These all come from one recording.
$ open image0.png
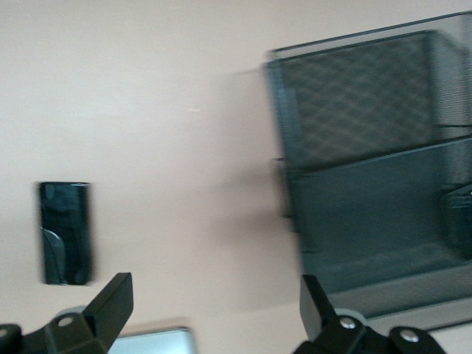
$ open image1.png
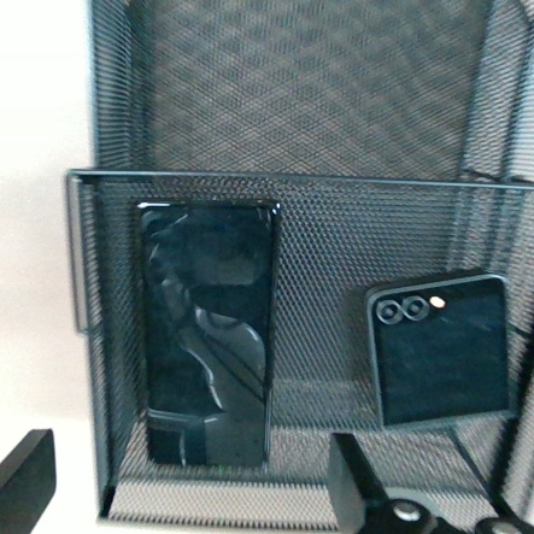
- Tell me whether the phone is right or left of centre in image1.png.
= right
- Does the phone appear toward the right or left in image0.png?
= left
